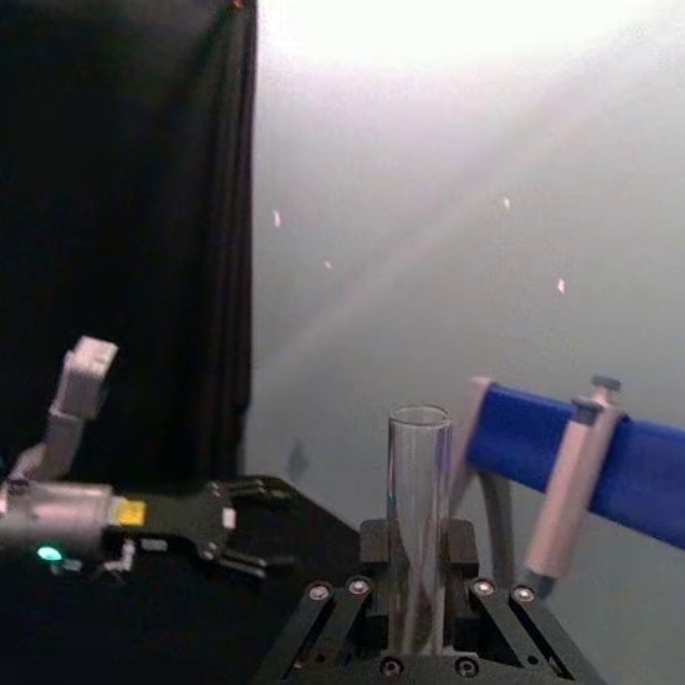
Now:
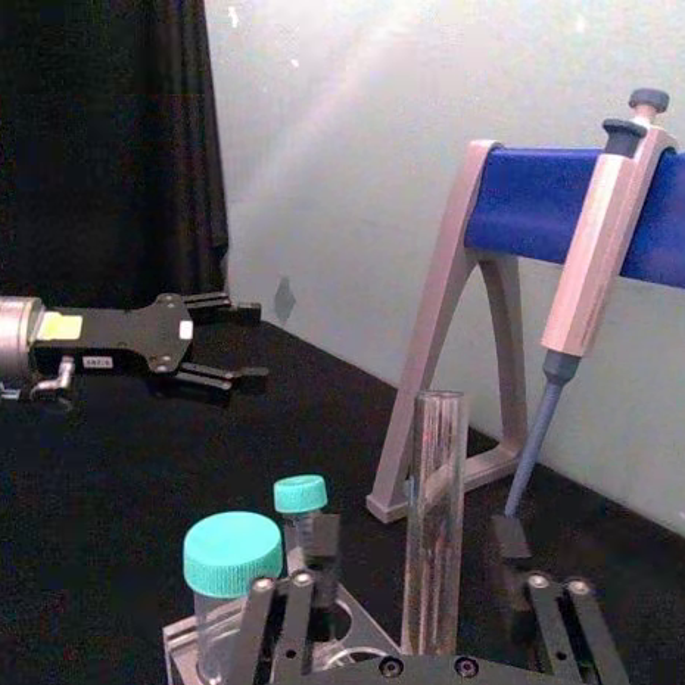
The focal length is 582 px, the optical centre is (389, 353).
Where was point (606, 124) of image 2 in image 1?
[574, 401]
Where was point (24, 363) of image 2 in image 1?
[95, 544]
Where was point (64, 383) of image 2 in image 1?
[127, 566]
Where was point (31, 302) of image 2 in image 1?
[106, 490]
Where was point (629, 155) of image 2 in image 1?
[591, 425]
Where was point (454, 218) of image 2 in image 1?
[458, 439]
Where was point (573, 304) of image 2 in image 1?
[551, 535]
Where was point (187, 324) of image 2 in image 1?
[230, 513]
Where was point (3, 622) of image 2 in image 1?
out of view
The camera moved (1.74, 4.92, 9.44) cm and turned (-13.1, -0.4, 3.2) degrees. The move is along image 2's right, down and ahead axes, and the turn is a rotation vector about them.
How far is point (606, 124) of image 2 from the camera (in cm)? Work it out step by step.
Same point in image 1: (574, 401)
Lens distortion: small
Without the rotation = (574, 401) rotated by (13.1, 0.4, -3.2) degrees = (579, 257)
Shift in y = 257 - 124 = 133 px
Pixels from centre = 257 - 353 = -96 px
Depth = (focal length * move down - pixels from centre * move ahead) / shift = (582 * 4.92 - (-96) * 9.44) / 133 = (2863.44 - (-906.24)) / 133 = 3769.68 / 133 = 28.3 cm
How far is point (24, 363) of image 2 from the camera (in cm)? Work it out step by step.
Same point in image 1: (95, 544)
Lens distortion: small
Without the rotation = (95, 544) rotated by (13.1, 0.4, -3.2) degrees = (121, 419)
Shift in x = 121 - 24 = 97 px
Pixels from centre = 121 - 389 = -268 px
Depth = (focal length * move right - pixels from centre * move ahead) / shift = (582 * 1.74 - (-268) * 9.44) / 97 = (1012.68 - (-2529.92)) / 97 = 3542.6 / 97 = 36.5 cm
